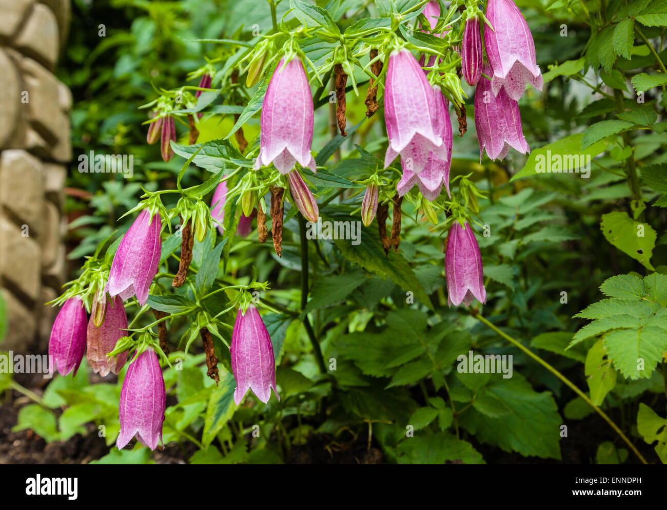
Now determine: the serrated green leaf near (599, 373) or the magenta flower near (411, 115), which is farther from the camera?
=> The serrated green leaf.
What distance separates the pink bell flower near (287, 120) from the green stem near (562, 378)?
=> Approx. 22.8 centimetres.
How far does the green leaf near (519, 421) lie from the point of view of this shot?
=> Approx. 44.7 centimetres.
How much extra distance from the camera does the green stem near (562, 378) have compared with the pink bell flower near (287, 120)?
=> Approx. 11.7 centimetres.
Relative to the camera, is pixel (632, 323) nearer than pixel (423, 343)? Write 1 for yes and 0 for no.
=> 1
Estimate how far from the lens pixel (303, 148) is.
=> Approx. 32.2 centimetres.
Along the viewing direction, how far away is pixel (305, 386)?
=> Approx. 44.4 centimetres.
